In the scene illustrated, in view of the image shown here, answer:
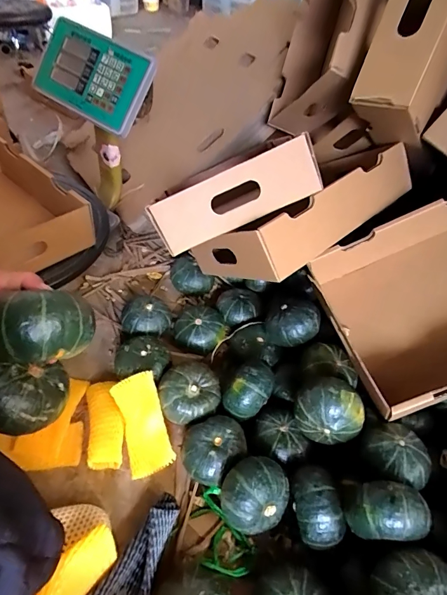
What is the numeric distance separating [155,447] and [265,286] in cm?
37.3

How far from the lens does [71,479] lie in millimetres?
544

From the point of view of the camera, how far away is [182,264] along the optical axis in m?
0.795

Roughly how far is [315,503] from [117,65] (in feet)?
2.625

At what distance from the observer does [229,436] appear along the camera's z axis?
545mm

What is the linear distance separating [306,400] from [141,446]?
252mm

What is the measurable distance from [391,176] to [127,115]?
1.599ft

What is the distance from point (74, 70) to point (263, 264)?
565 millimetres

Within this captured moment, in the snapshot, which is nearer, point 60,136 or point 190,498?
point 190,498

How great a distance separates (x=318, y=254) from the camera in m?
0.600

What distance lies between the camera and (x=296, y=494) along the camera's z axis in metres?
0.484

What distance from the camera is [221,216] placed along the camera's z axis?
0.584m

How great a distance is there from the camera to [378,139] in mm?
675

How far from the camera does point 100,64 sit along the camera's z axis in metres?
0.731

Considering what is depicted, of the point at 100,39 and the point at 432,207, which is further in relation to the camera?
the point at 100,39

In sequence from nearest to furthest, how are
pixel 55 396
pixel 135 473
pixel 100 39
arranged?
1. pixel 55 396
2. pixel 135 473
3. pixel 100 39

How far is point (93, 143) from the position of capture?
1.078m

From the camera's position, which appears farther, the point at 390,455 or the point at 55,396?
the point at 390,455

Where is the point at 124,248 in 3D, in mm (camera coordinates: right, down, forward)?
(-235, -115, 899)

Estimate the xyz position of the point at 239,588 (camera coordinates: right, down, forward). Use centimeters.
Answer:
(1.9, 36.5, 47.6)

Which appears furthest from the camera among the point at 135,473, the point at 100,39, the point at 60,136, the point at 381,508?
the point at 60,136

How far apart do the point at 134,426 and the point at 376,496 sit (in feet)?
1.123

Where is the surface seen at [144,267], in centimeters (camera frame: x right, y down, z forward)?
(-17.9, -6.8, 86.0)
